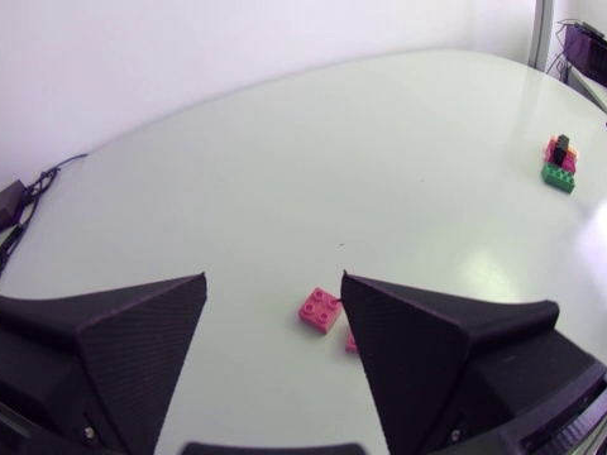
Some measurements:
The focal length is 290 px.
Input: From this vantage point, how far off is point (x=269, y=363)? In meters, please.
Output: Estimated at 0.247 meters.
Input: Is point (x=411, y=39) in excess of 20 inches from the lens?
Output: yep
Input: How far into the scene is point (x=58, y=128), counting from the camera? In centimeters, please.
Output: Close to 46.1 centimeters.
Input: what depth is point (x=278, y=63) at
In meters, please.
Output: It's 0.608 meters away.
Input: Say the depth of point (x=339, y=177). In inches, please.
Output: 15.4 inches or so.
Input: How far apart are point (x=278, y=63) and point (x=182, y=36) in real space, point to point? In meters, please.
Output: Around 0.241 meters.
